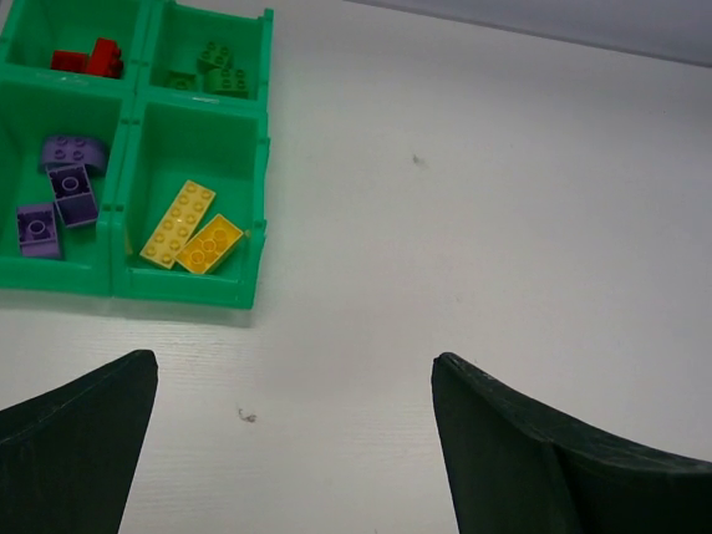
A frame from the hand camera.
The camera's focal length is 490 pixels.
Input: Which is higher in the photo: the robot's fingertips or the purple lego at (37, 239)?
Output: The purple lego at (37, 239)
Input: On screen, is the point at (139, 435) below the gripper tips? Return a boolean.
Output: True
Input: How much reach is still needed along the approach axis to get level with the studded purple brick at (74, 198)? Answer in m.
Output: 0.257 m
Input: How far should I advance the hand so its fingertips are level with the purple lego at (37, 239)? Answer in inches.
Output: 8.8 in
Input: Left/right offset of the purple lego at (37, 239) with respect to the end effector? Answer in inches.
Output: Left by 9.0 in
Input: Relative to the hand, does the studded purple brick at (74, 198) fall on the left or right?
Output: Left
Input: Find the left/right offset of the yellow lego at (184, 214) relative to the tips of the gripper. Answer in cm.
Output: Left by 11.5 cm
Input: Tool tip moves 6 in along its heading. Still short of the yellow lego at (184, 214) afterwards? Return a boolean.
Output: True
